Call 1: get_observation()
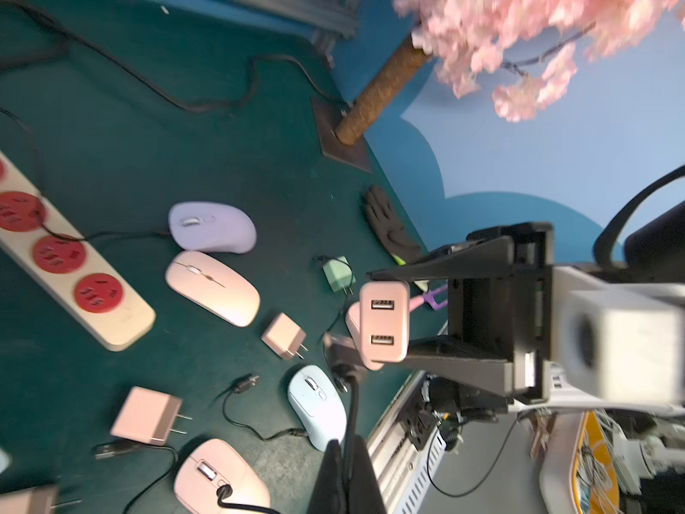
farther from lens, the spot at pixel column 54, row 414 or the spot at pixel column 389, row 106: the spot at pixel column 389, row 106
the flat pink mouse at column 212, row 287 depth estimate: 33.8 cm
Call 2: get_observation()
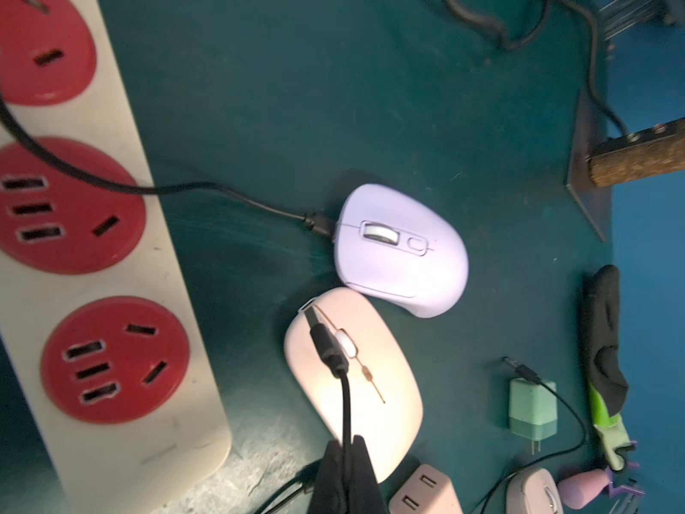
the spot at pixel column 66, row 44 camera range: 8.7 cm
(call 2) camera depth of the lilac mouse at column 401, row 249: 15.3 cm
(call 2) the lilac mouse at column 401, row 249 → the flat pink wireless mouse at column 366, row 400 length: 7.4 cm
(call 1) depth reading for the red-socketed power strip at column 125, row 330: 27.3 cm
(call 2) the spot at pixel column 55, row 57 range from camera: 8.7 cm
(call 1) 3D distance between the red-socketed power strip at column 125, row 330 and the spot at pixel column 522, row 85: 60.0 cm
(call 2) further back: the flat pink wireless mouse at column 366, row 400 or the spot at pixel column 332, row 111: the spot at pixel column 332, row 111
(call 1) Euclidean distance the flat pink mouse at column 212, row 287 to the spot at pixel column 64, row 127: 22.6 cm
